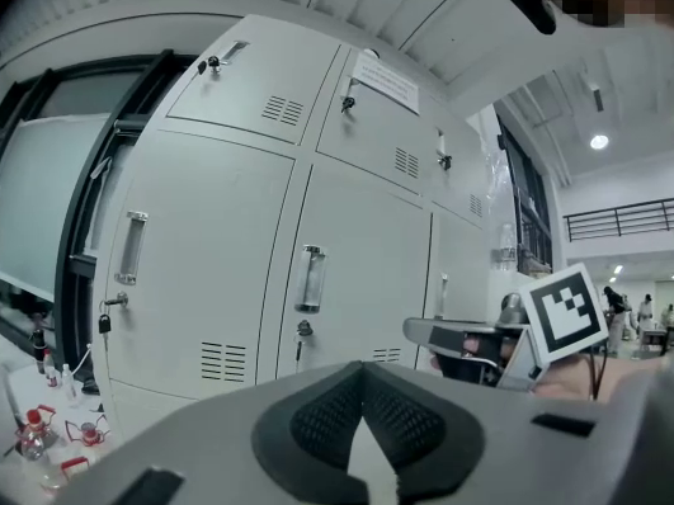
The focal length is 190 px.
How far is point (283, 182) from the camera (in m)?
0.291
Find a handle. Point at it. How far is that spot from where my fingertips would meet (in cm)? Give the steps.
Where the fingertips would meet: pixel (373, 354), depth ~ 11.0 cm
Handle: pixel (312, 259), depth ~ 30.8 cm
Forward = object depth - fingertip depth = 30.8 - 11.0 = 19.8 cm
Right of the fingertips ~ -8.6 cm
Down from the fingertips ~ -6.5 cm
Total distance = sqrt(forward**2 + right**2 + down**2) = sqrt(19.8**2 + (-8.6)**2 + (-6.5)**2) = 22.5 cm
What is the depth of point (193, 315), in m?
0.222
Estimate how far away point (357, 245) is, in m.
0.347
